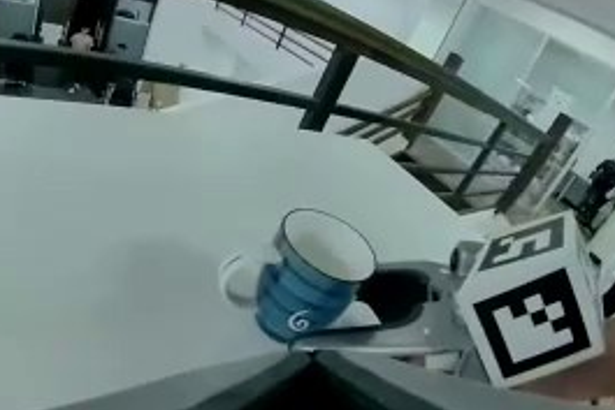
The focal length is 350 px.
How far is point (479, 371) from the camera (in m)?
0.193
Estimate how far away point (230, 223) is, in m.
0.385
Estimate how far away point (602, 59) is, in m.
3.936
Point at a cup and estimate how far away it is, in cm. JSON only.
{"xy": [300, 281], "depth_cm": 23.6}
